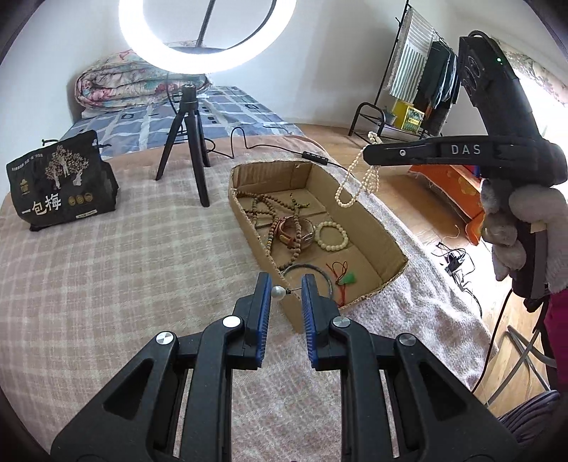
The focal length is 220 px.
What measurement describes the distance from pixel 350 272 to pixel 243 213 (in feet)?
0.55

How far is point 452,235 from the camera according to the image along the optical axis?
1.07m

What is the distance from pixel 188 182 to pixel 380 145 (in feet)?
1.14

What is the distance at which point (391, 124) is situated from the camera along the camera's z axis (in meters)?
1.75

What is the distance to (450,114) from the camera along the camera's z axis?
2008mm

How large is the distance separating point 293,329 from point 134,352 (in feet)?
0.60

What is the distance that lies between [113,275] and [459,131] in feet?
10.98

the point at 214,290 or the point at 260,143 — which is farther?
the point at 260,143

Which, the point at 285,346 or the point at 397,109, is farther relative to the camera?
the point at 397,109

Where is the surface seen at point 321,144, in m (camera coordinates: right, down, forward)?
(0.276, -0.603, 1.567)

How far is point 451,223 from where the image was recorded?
3.840 ft

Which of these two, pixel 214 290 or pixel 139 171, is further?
pixel 139 171

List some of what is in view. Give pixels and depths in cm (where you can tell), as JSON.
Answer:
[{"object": "cream bead bracelet", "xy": [333, 235]}, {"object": "cardboard box", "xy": [360, 228], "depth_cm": 33.1}, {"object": "black tripod", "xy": [195, 142], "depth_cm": 31.4}, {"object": "necklace", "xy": [357, 183]}, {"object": "pearl stud earring", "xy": [278, 292], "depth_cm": 11.9}, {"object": "black snack bag", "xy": [60, 181]}]

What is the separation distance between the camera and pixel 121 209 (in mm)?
298

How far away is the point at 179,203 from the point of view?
340mm

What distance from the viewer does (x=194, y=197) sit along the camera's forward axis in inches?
14.10

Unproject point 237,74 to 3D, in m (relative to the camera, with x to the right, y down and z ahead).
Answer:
(-0.346, -1.091, 1.305)

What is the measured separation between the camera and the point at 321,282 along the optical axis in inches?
10.85
